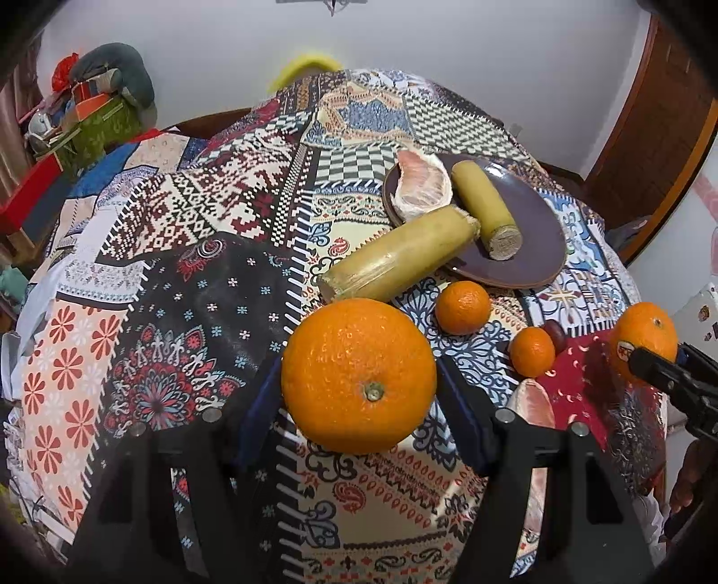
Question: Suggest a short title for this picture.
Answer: Gripper Holding an Orange

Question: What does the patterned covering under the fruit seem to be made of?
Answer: Printed fabric

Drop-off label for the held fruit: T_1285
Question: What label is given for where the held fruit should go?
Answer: The held fruit should go to T_1285.

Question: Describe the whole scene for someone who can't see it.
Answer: A black gripper holds a round orange fruit above a surface covered with a patchwork-patterned cloth. Nearby are smaller orange fruits, pale pink citrus pieces, two thick yellow-green stalks and a dark round plate. Behind are a pale wall, a brown door on the right and a pile of household items on the left.

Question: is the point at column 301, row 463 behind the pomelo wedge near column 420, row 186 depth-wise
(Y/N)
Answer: N.

